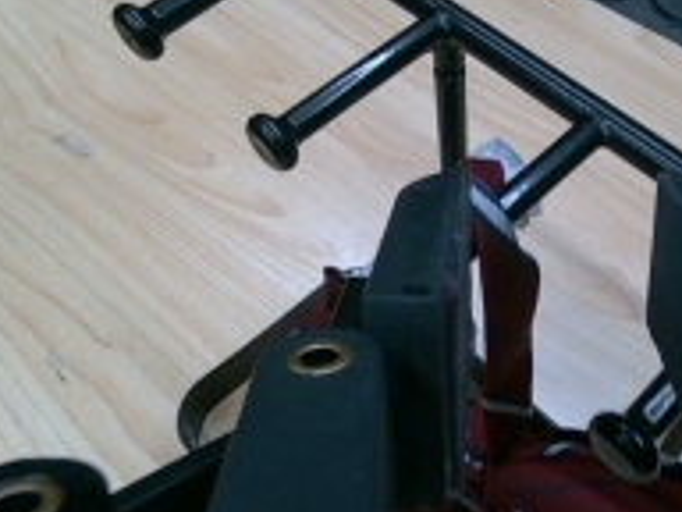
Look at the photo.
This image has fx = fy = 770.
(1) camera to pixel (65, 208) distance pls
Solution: 39.9 cm
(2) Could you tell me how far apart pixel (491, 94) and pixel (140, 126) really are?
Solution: 18.5 cm
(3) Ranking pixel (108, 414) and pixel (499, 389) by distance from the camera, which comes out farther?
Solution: pixel (108, 414)
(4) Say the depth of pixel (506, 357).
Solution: 15.5 cm
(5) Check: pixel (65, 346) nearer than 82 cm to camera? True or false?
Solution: true
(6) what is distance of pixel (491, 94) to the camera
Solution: 41.4 cm
